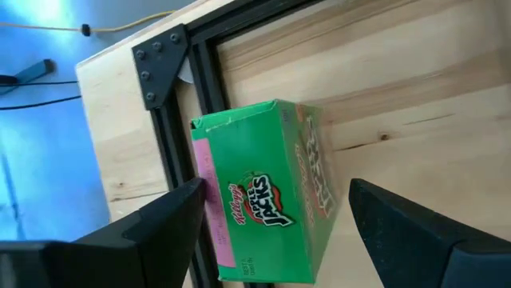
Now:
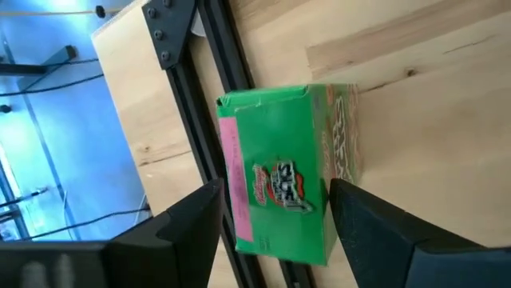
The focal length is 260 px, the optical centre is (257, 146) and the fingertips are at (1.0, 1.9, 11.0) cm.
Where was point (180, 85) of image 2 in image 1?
[163, 125]
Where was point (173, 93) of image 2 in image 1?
[155, 132]
